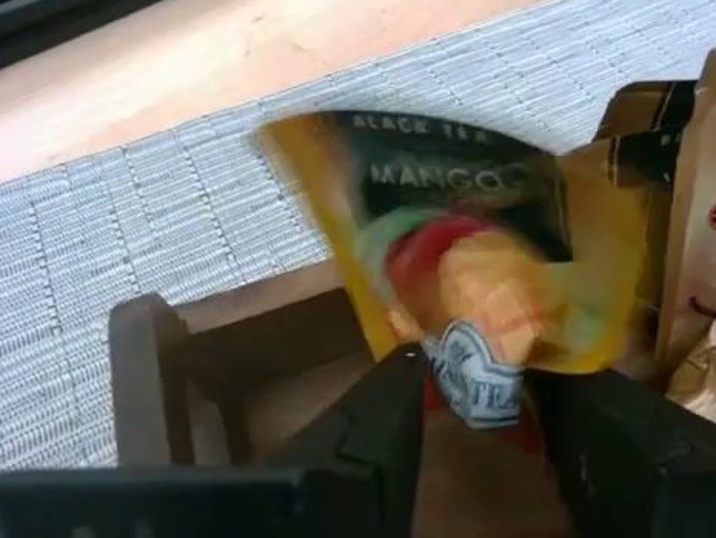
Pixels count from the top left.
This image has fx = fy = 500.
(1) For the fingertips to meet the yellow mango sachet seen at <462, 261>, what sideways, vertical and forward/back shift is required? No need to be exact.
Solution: Left 0 in, up 1 in, back 0 in.
